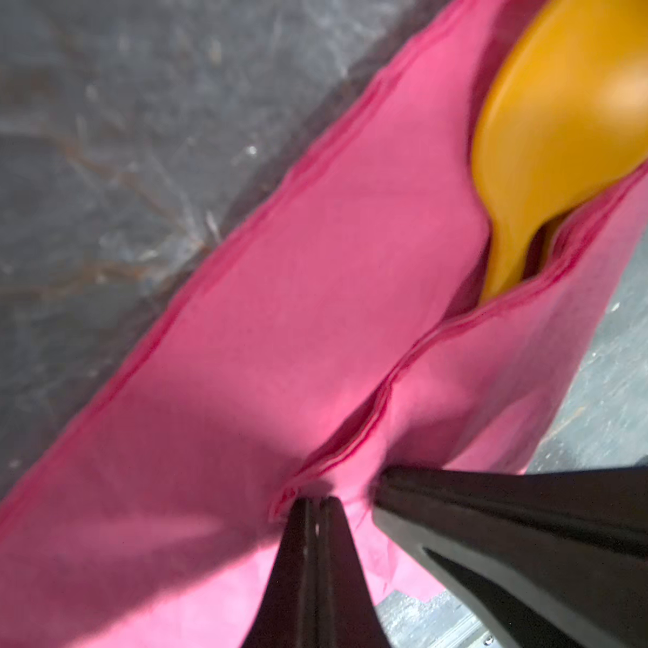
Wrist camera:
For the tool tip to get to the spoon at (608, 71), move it 0.051 meters to the right, 0.095 meters up and 0.011 meters forward.
